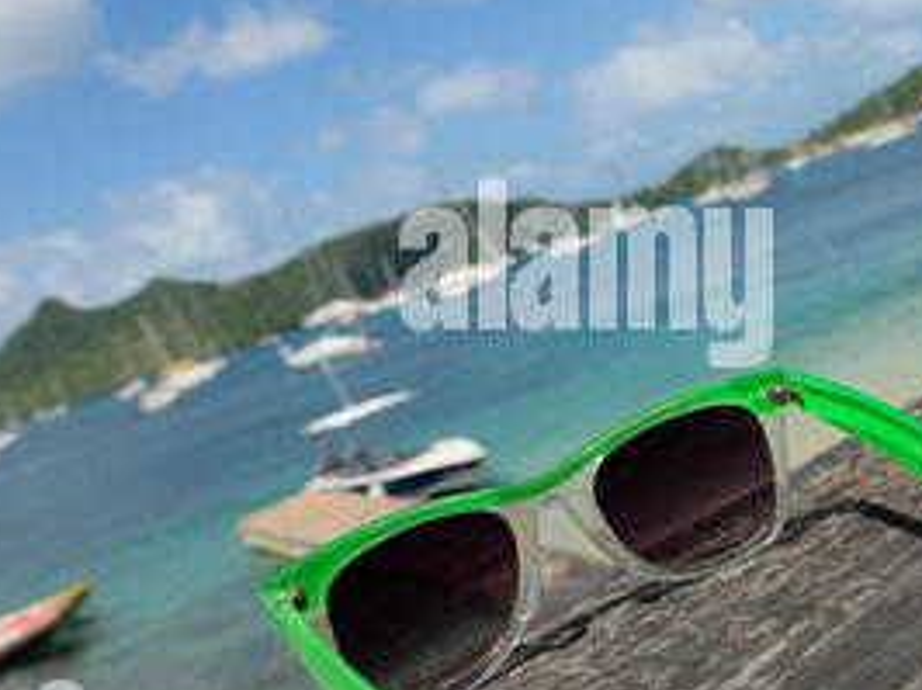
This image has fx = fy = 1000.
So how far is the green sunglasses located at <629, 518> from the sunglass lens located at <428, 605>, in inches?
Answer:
About 2.2 in
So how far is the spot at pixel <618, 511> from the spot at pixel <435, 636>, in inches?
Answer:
About 2.3 in
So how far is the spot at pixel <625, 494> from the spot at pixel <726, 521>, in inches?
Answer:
About 1.1 in
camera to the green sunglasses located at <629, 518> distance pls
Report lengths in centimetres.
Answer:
About 26.3 cm
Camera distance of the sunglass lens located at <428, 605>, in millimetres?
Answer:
About 239 mm
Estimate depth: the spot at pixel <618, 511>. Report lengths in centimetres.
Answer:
About 26.6 cm
